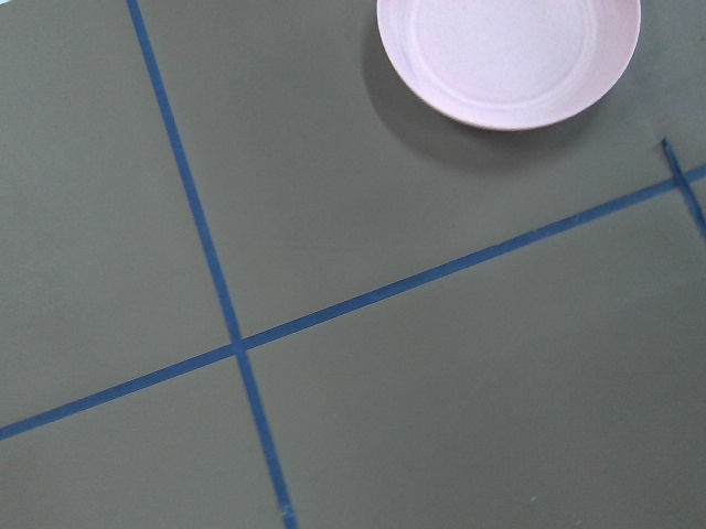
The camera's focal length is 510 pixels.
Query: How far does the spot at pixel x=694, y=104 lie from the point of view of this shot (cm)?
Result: 45.5 cm
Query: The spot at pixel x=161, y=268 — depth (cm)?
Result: 45.0 cm
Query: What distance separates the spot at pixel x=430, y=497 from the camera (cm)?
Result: 41.0 cm
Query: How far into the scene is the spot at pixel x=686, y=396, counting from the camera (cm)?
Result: 41.6 cm
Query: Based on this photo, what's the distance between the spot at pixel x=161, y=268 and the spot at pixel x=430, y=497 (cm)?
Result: 29.7 cm
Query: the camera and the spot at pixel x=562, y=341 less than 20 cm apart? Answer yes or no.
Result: no
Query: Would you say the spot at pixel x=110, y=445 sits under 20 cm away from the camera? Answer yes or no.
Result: no
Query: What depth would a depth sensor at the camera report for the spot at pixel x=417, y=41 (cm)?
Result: 46.9 cm
